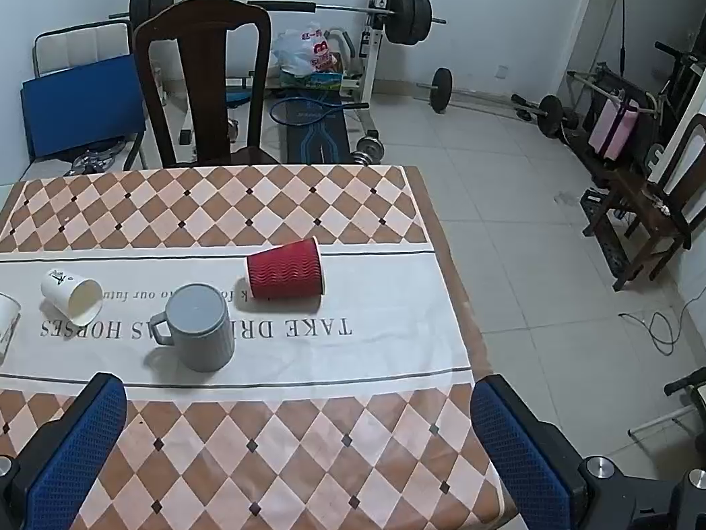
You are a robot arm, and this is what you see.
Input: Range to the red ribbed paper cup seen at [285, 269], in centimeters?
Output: about 57.6 centimeters
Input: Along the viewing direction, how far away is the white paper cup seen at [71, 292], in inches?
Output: about 20.6 inches
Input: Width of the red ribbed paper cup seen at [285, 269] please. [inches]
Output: about 4.1 inches
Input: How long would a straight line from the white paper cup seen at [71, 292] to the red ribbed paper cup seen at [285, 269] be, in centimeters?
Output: about 30.9 centimeters
